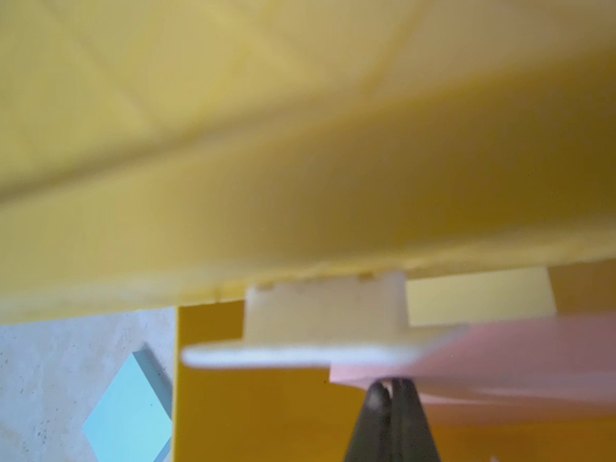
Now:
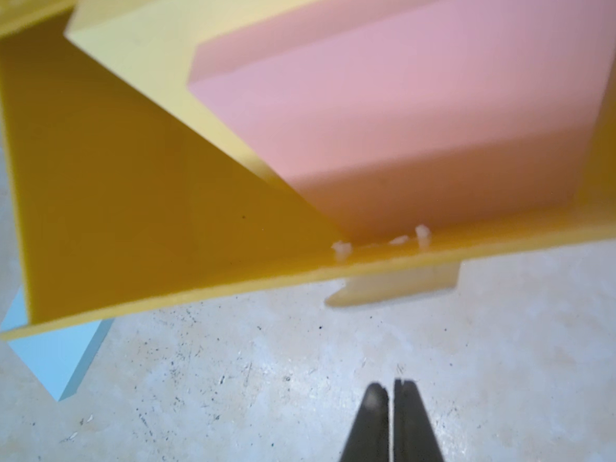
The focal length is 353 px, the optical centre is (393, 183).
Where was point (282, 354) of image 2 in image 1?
out of view
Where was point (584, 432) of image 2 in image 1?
out of view
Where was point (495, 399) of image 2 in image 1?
out of view
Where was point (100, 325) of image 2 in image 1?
[166, 437]
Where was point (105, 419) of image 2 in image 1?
out of view
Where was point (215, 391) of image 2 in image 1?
out of view
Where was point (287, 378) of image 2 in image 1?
out of view
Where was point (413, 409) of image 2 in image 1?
on the gripper
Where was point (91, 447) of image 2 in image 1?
out of view
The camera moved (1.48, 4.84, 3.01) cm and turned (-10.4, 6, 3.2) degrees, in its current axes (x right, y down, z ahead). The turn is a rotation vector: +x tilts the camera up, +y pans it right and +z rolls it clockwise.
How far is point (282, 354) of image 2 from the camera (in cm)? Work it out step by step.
Same point in image 1: out of view, so can't triangulate
Depth ≈ 22.5 cm
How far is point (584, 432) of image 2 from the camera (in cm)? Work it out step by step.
Same point in image 1: out of view, so can't triangulate
Depth ≈ 18.4 cm
